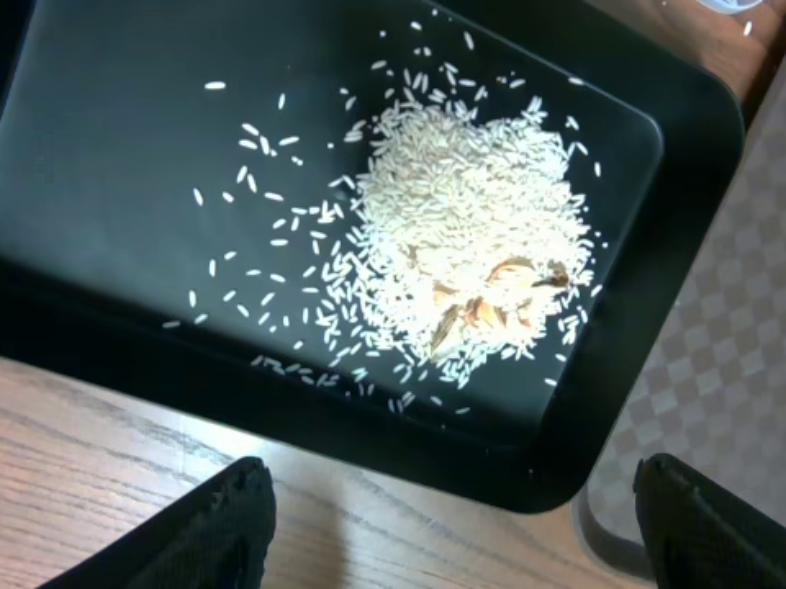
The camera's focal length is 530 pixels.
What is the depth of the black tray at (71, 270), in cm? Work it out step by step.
Physical size ≈ 26.5 cm
Opposite edges: (10, 93), (674, 297)
Size in the image = √((674 - 10)² + (297 - 93)²) = 695 px
Distance from the camera = focal length · physical size / size in the image = 530 · 26.5 / 695 = 20.2 cm
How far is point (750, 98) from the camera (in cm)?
24.2
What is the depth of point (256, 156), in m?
0.210
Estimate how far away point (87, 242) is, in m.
0.206
